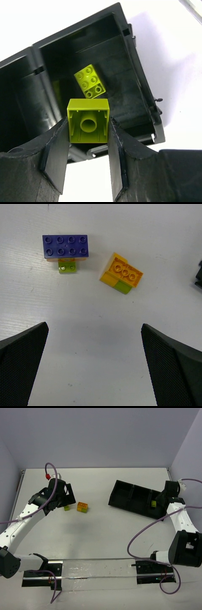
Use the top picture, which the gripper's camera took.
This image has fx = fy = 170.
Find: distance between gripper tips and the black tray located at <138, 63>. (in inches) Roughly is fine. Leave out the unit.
3
